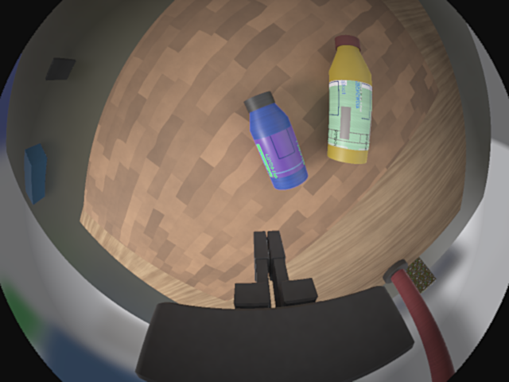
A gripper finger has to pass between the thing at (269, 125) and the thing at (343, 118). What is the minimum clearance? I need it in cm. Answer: about 3 cm
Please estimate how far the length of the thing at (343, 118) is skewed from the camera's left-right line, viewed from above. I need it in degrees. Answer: about 88°
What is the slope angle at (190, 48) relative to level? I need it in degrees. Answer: about 0°
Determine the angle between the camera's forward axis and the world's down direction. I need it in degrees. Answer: about 25°
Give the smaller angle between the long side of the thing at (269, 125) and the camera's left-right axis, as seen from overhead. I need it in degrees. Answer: about 67°
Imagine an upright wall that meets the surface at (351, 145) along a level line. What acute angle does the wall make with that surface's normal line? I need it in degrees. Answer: about 26°
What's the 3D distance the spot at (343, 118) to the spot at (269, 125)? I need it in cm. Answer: about 8 cm
